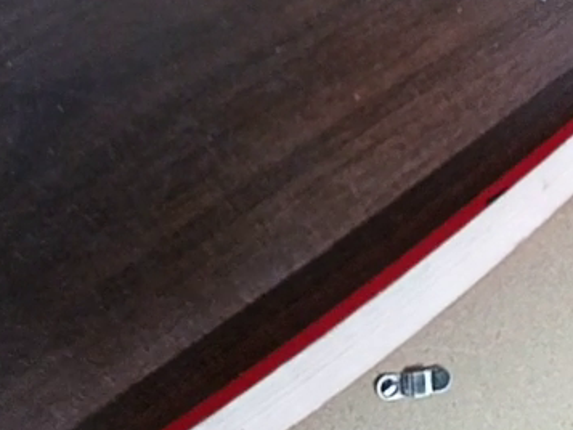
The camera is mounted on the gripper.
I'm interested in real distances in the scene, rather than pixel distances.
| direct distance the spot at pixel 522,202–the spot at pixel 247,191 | 0.08 m |
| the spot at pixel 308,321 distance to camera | 0.16 m |
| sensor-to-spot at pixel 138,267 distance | 0.16 m |
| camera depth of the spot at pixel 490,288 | 0.16 m |
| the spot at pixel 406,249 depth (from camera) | 0.17 m |
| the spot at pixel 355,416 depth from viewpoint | 0.15 m |
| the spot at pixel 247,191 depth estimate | 0.16 m |
